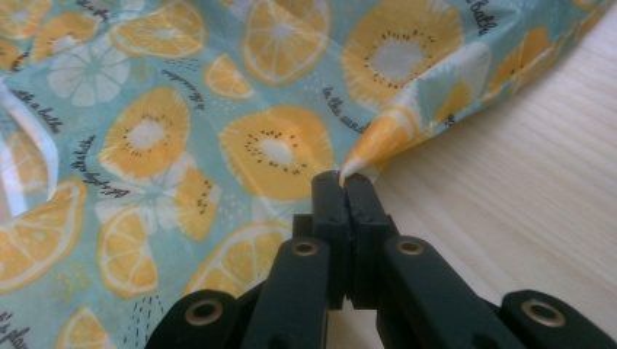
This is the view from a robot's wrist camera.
Query: Which has more distance from the camera: the spot at pixel <399, 240> or the spot at pixel <223, 195>?
Result: Probably the spot at pixel <223, 195>.
Query: Report the depth value at the fabric at <379, 137>. I need it in cm.
Result: It's 10.1 centimeters away.
